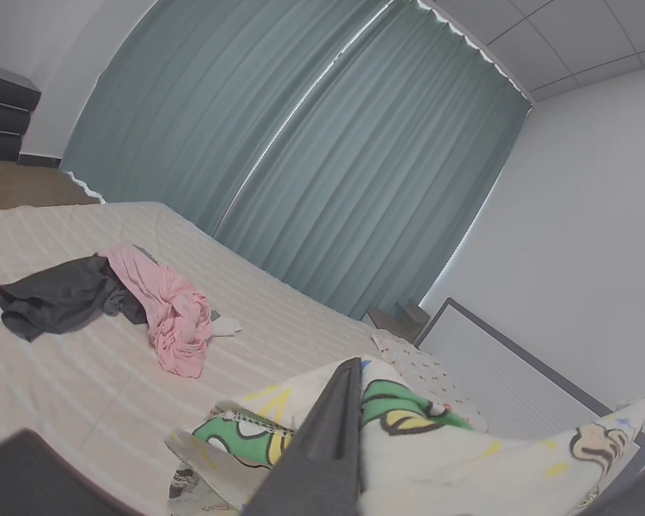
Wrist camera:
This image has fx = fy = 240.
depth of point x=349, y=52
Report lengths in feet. The camera is 4.6 feet from point x=349, y=52.
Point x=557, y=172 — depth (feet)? About 3.5 feet from the camera.
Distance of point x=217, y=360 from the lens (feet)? I'd say 2.1 feet.
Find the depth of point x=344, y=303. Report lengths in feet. Looks like 6.1 feet.
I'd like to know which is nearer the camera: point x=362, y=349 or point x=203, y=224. Point x=362, y=349 is the nearer one.
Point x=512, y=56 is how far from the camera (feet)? It's about 4.1 feet away.
